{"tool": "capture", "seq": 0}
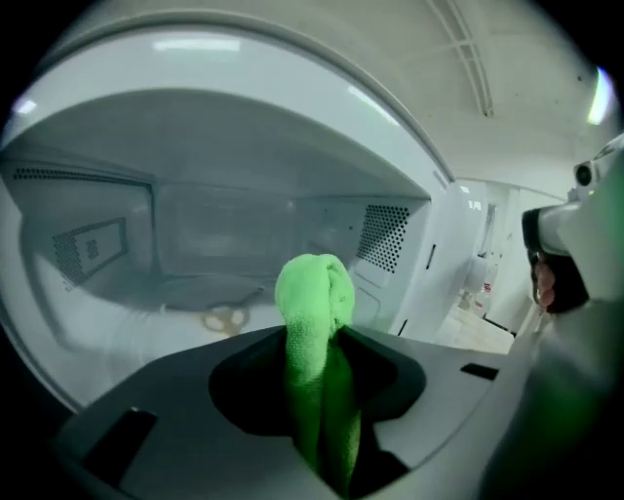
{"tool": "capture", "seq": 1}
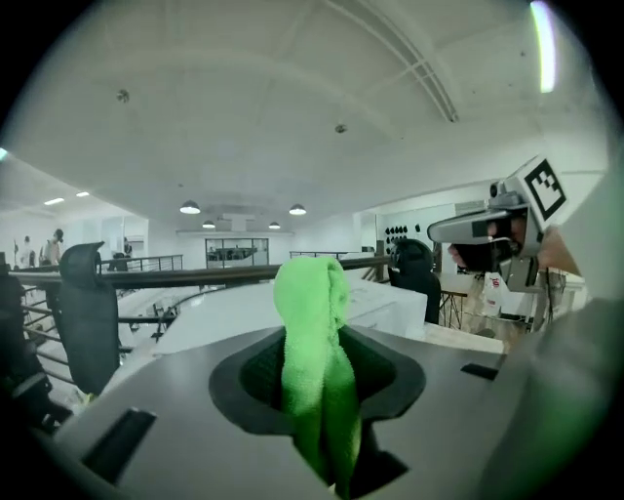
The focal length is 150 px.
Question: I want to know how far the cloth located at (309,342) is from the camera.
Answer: From where the picture was taken, the cloth located at (309,342) is about 82 mm away.

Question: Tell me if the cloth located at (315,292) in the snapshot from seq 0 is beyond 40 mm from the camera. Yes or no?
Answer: yes

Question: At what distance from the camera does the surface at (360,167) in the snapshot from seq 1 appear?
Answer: The estimated depth of the surface at (360,167) in the snapshot from seq 1 from the camera is 3324 mm.

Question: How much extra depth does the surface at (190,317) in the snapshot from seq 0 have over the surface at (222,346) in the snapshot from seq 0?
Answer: How much farther the surface at (190,317) in the snapshot from seq 0 is than the surface at (222,346) in the snapshot from seq 0 from the camera: 91 mm.

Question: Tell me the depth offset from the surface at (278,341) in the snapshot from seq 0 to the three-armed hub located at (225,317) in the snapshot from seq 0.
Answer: The range offset of the three-armed hub located at (225,317) in the snapshot from seq 0 beyond the surface at (278,341) in the snapshot from seq 0 is 93 mm.

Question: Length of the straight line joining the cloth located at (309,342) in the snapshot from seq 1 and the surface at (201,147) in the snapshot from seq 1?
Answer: Straight-line distance, the cloth located at (309,342) in the snapshot from seq 1 to the surface at (201,147) in the snapshot from seq 1: 4051 mm.

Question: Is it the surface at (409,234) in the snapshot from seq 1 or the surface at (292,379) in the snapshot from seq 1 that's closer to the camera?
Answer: Between the surface at (292,379) in the snapshot from seq 1 and the surface at (409,234) in the snapshot from seq 1, the nearer to the camera turns out to be the surface at (292,379) in the snapshot from seq 1.

